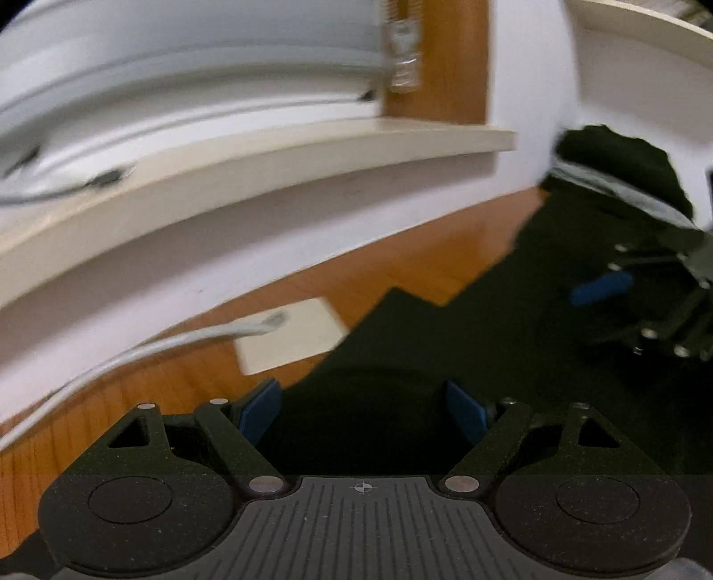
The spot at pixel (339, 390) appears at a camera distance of 15.7 centimetres.
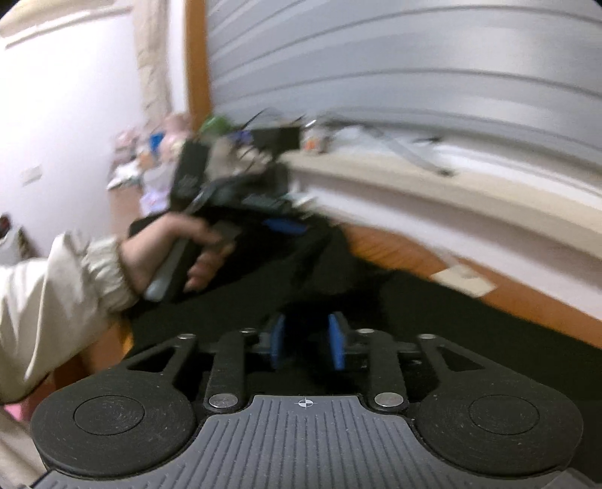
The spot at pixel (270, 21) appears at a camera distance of 60.3 centimetres.
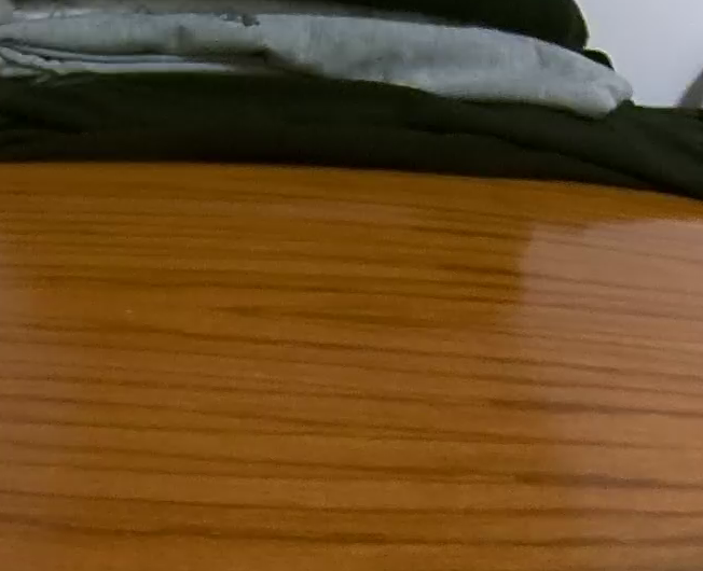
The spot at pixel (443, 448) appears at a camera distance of 22.3 centimetres.
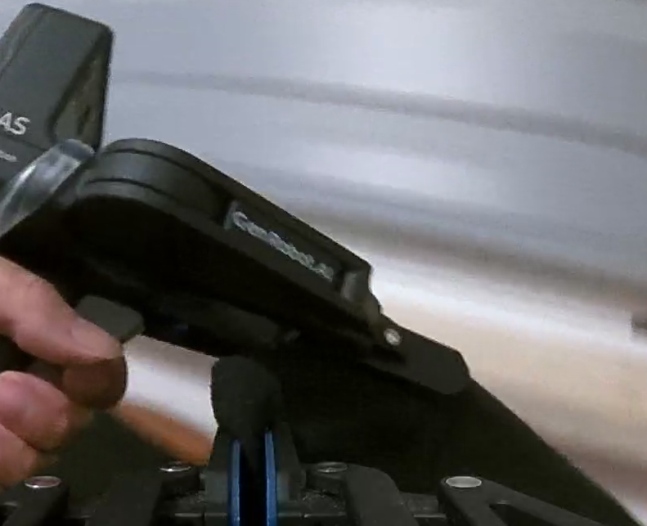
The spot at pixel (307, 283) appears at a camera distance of 17.0 centimetres.
